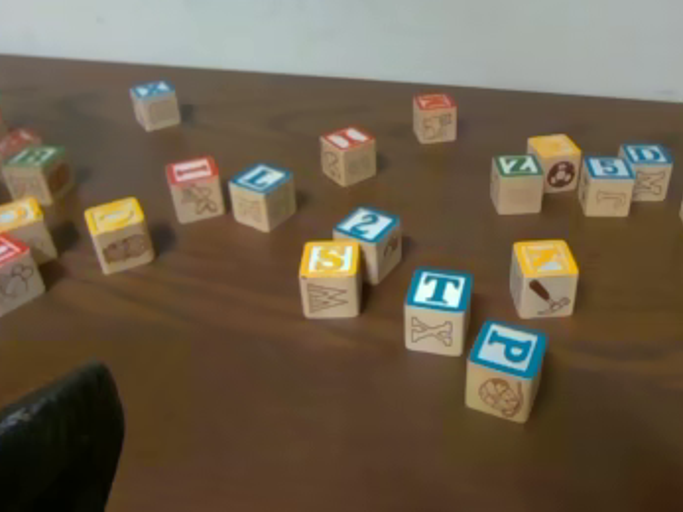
Tap the block at (510, 347) on its side farthest from the yellow-faced cube at (117, 219). Does it scoot right or left as the camera sees it? Left
If a tool sweeps the yellow-faced cube at (117, 219) leftward in the camera image, does the yellow-faced cube at (117, 219) get closer to the block at (510, 347)? No
Which of the block at (510, 347) or the yellow-faced cube at (117, 219) has the larger y coordinate if y increases downward in the image? The block
